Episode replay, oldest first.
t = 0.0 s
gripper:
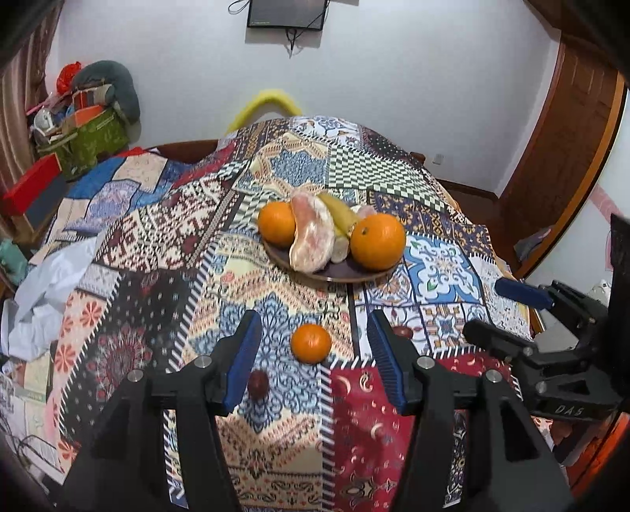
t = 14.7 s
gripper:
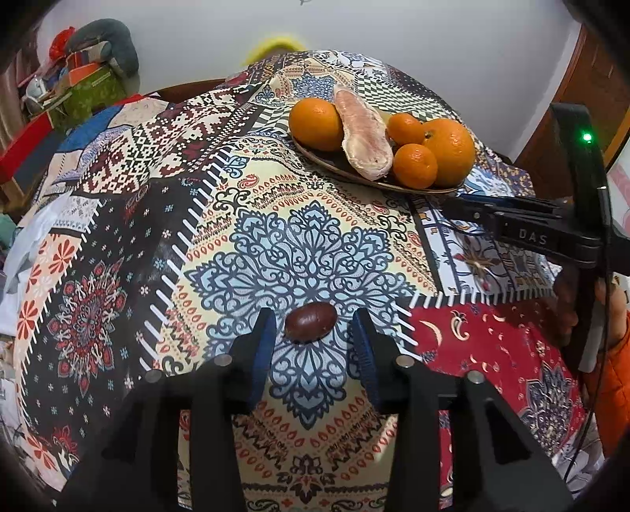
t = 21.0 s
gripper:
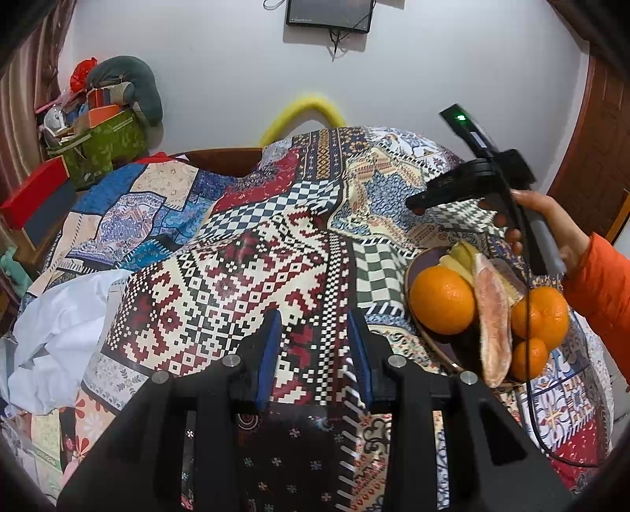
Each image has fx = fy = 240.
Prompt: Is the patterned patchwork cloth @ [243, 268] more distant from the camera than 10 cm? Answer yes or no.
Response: yes

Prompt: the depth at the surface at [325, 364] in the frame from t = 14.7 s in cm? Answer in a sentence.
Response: The surface at [325, 364] in the frame from t = 14.7 s has a depth from the camera of 11.5 cm.

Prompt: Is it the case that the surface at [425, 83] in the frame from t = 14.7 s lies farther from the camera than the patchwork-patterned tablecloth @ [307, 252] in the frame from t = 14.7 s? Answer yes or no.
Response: yes

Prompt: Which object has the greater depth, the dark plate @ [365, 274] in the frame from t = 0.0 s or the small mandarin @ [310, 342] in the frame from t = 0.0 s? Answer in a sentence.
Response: Of the dark plate @ [365, 274] in the frame from t = 0.0 s and the small mandarin @ [310, 342] in the frame from t = 0.0 s, the one sitting further away is the dark plate.

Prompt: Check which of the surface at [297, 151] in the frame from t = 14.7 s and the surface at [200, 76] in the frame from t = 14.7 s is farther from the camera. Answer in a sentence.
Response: Of the two, the surface at [297, 151] in the frame from t = 14.7 s and the surface at [200, 76] in the frame from t = 14.7 s, the farther is the surface at [200, 76] in the frame from t = 14.7 s.

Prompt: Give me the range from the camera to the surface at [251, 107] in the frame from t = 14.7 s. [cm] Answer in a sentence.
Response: The surface at [251, 107] in the frame from t = 14.7 s has a depth from the camera of 26.9 cm.

